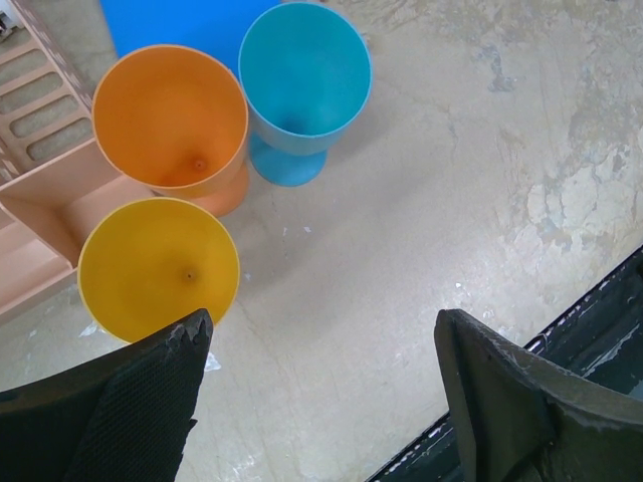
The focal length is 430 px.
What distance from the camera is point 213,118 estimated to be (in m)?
0.31

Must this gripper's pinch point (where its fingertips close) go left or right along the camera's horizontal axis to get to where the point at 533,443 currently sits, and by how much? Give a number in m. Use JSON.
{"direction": "right", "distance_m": 0.037}

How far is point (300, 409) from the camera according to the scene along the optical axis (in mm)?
406

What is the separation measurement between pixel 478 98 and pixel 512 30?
0.10 meters

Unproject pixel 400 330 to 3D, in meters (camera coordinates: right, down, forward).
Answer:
(0.079, 0.090, 0.425)

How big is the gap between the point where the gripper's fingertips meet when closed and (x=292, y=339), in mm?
273

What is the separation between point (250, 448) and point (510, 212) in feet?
1.16

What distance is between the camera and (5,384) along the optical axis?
37.6cm

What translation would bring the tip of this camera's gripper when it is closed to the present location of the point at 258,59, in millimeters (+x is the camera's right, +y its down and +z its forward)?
(-45, -146, 142)

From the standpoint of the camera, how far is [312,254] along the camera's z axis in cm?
42.0

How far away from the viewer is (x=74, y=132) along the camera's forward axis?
15.63 inches

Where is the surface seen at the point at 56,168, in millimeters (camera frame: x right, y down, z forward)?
(-188, -52, 321)

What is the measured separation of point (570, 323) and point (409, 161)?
9.83 inches

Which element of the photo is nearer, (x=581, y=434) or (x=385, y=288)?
(x=581, y=434)

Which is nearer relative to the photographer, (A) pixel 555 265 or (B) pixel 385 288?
(B) pixel 385 288

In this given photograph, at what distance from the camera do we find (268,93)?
0.33 metres

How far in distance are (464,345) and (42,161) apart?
40.1 centimetres

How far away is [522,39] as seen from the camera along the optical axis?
472 mm

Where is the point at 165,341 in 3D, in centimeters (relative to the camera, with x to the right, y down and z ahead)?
(-4.0, 2.6, 11.5)

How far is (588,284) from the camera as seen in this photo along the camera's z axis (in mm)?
458

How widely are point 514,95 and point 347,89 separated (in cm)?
26.0

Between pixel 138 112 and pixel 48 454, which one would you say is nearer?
pixel 48 454

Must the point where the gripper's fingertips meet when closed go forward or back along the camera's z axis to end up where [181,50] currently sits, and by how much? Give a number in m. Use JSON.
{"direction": "forward", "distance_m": 0.103}

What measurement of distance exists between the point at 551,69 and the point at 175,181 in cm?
42.4

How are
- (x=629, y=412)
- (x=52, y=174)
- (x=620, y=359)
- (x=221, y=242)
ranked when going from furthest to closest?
1. (x=620, y=359)
2. (x=52, y=174)
3. (x=221, y=242)
4. (x=629, y=412)

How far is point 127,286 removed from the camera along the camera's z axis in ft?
0.91

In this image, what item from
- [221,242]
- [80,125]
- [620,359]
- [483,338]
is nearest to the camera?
[483,338]
